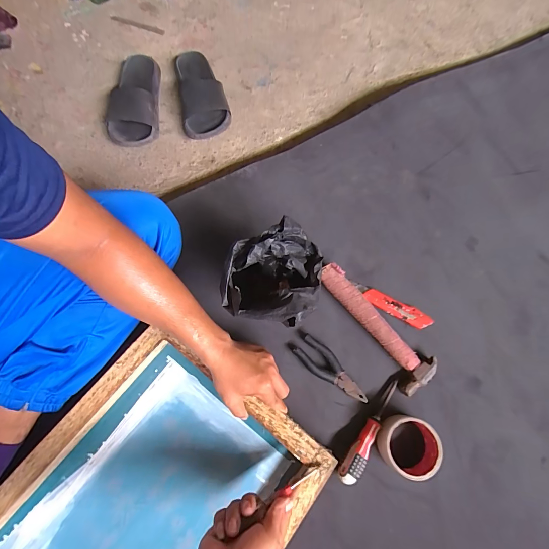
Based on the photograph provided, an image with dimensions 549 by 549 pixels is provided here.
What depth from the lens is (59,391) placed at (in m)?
0.48

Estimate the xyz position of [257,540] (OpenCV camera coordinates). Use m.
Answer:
(-0.020, 0.316, 0.365)

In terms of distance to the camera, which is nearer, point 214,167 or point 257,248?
point 257,248

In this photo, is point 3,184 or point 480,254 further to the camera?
point 480,254

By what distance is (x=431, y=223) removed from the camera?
2.061 ft

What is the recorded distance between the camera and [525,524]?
0.47 meters

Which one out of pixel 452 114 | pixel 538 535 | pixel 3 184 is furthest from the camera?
pixel 452 114

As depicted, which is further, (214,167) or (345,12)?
(345,12)

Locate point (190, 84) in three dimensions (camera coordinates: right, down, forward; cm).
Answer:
(-19.9, -45.0, 73.0)

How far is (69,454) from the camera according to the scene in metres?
0.49

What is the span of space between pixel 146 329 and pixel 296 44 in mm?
801

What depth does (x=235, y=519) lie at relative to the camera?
390 mm

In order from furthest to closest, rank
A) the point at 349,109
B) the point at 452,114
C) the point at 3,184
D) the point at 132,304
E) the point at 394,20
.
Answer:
the point at 394,20, the point at 349,109, the point at 452,114, the point at 132,304, the point at 3,184

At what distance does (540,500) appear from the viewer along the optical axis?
480 millimetres

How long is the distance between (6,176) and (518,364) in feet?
2.50

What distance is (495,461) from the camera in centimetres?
50.0

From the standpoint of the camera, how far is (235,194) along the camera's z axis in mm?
642

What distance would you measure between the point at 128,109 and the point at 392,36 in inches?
28.78

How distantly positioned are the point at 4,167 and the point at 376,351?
0.56 m

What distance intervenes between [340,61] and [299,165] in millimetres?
385

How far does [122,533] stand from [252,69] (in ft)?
3.29

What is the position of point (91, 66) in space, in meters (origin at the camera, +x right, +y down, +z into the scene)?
(-0.442, -0.504, 0.745)

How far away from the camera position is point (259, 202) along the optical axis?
2.109 ft
